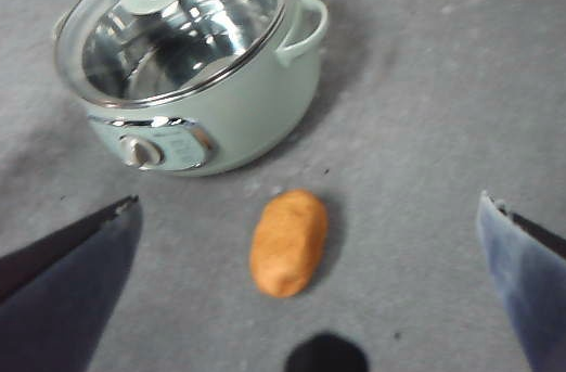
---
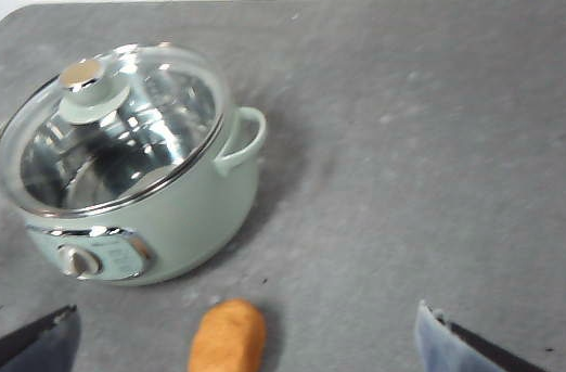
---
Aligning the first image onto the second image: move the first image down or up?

down

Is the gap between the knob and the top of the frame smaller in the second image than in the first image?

no

